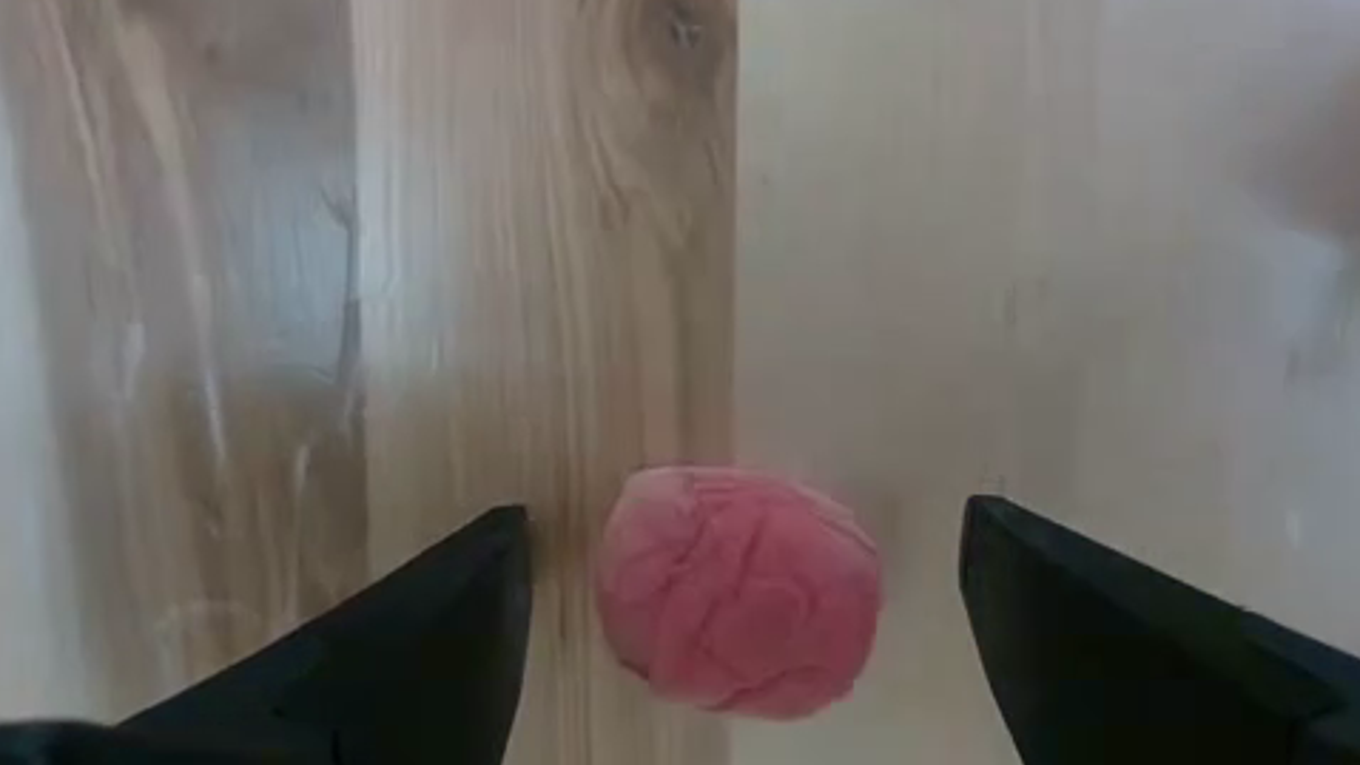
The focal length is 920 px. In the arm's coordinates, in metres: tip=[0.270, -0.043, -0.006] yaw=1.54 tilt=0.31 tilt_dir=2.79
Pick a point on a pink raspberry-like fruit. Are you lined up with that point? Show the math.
Pink raspberry-like fruit: at (738, 595)
Going straight down, the gripper lands at: (743, 543)
Offset right in the image ≈ -0.004 m
Offset up in the image ≈ -0.002 m
Image right, in the arm's axes = (cos(yaw), sin(yaw)) = (cos(1.54), sin(1.54)) = (0.031, 1.000)
Image up, in the arm's axes = (-sin(yaw), cos(yaw)) = (-1.000, 0.031)
Move = offset right × image right + offset up × image up = -0.004 × (0.031, 1.000) + (-0.002) × (-1.000, 0.031) = (0.002, -0.004) m
Target = tip + move = (0.270, -0.043) + (0.002, -0.004) = (0.272, -0.047) m
Distance to move = √(0.002² + (-0.004)²) = 0.004 m
Lined up (within 0.02 m)? 0.004 < 0.02, so yes
